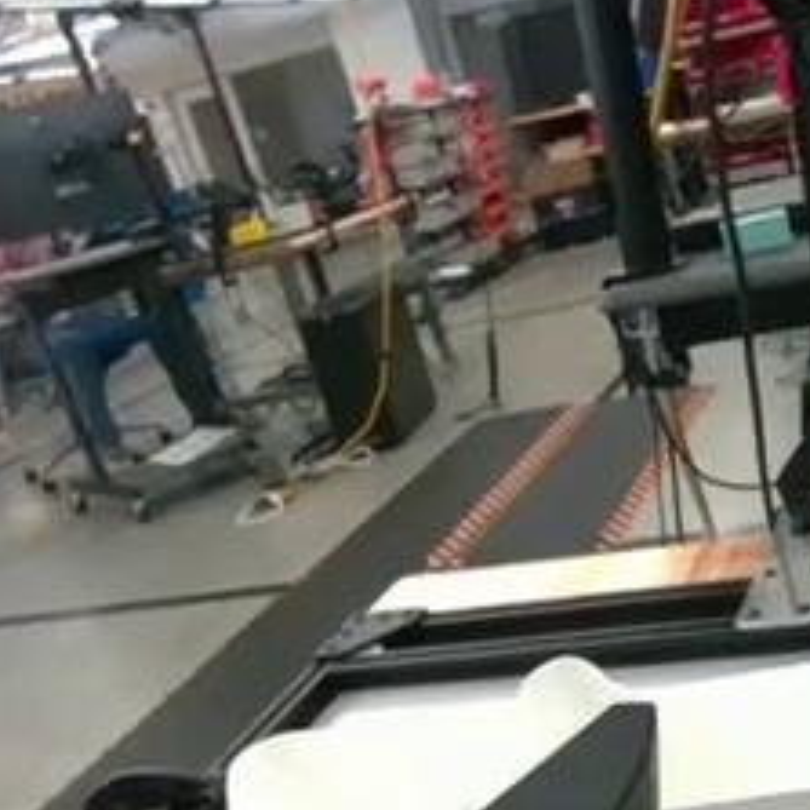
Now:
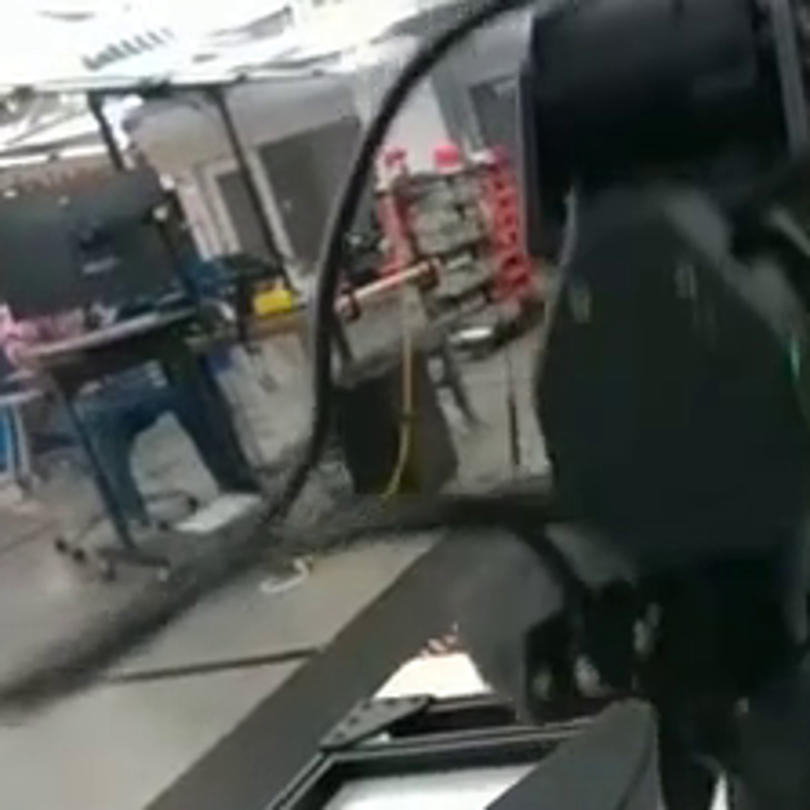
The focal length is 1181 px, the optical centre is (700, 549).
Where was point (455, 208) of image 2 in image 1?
[435, 142]
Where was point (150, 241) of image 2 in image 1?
[123, 166]
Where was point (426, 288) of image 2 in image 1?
[405, 223]
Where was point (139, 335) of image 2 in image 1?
[111, 263]
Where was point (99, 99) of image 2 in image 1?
[70, 19]
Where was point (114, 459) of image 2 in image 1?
[87, 389]
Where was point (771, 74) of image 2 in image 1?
moved
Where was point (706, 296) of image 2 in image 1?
moved
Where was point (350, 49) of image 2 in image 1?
out of view
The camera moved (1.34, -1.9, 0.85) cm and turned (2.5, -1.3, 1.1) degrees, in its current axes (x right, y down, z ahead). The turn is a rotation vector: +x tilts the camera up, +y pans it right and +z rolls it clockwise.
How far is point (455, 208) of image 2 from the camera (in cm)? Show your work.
Match in image 1: (435, 142)
Lens distortion: small
With the camera's turn undone = (435, 142) rotated by (-2.5, 1.3, -1.1) degrees = (459, 205)
Parallax in x = 459 - 455 = 4 px, too small to triangulate
Depth ~ 498.3 cm
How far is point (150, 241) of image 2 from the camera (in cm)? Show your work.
Match in image 1: (123, 166)
Lens distortion: small
With the camera's turn undone = (123, 166) rotated by (-2.5, 1.3, -1.1) degrees = (156, 237)
Parallax in x = 156 - 150 = 6 px, too small to triangulate
Depth ~ 447.1 cm
